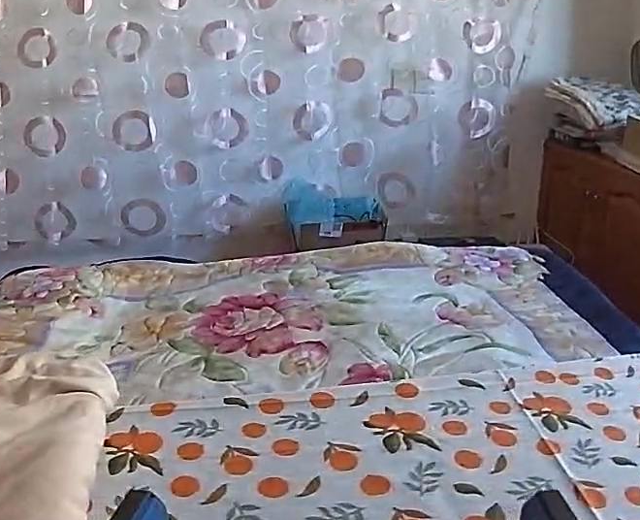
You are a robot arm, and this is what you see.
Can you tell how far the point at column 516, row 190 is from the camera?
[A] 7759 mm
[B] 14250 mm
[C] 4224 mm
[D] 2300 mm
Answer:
[D]
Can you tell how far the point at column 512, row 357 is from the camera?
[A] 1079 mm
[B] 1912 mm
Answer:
[A]
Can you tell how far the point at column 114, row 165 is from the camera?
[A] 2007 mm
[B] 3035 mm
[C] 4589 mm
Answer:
[A]
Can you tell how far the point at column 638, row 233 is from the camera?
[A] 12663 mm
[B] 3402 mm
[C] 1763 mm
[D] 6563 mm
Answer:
[C]
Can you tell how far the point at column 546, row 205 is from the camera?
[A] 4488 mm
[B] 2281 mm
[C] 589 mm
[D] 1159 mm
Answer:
[B]
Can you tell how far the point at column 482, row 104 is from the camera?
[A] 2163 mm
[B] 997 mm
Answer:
[A]
